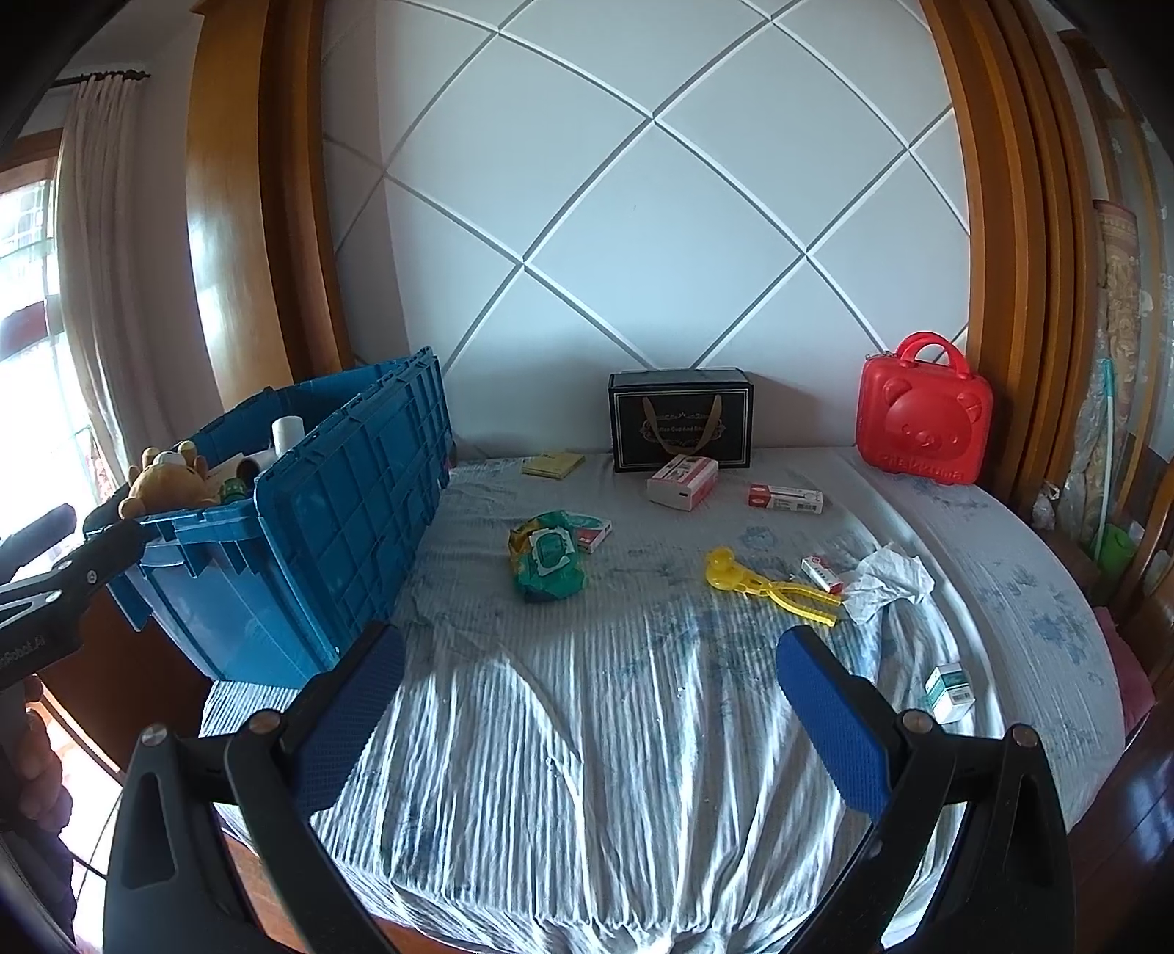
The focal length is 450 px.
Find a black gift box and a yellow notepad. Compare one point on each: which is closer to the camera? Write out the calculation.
Black gift box: at (679, 430), depth ≈ 87.3 cm
Yellow notepad: at (552, 465), depth ≈ 97.2 cm
Compare the depths: 87.3 < 97.2
Answer: black gift box
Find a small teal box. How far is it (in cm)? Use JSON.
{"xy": [951, 691], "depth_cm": 33.2}
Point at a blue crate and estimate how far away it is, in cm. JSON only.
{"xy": [345, 528], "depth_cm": 42.0}
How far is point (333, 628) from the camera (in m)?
0.38
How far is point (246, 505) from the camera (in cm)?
29.7
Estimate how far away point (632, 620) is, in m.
0.57
